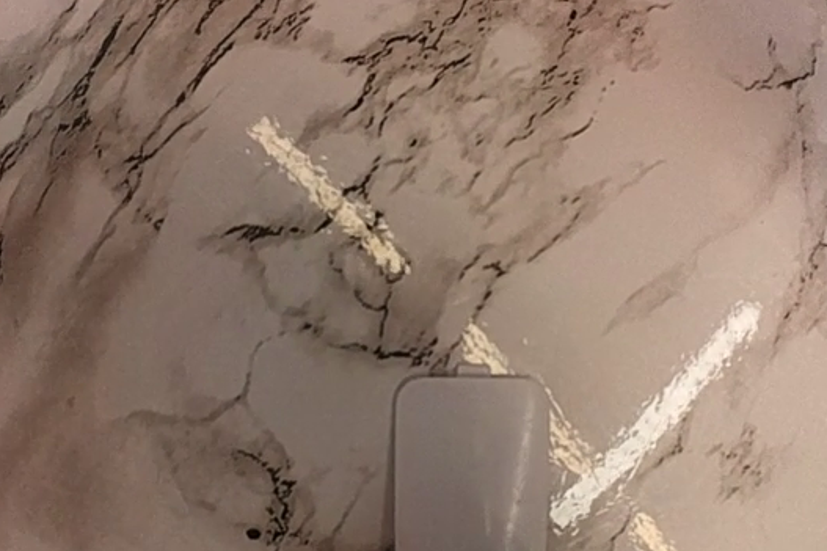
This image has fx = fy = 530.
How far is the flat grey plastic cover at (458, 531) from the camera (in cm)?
10.2
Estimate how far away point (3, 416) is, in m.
0.092
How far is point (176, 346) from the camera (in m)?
0.092
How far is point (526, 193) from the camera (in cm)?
9.3
